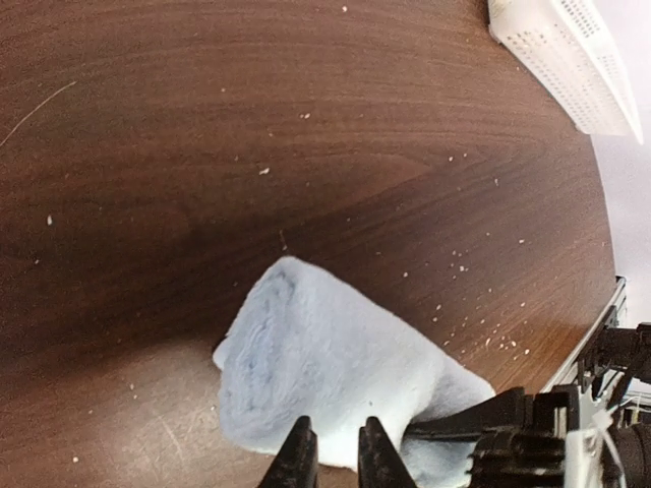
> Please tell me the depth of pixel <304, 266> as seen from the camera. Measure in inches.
It's about 5.3 inches away.
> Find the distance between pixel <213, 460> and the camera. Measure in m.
0.162 metres, roughly.
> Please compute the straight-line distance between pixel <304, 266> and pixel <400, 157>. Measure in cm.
They're about 14.1 centimetres apart.
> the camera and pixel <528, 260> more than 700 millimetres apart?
no
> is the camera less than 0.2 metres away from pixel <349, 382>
yes
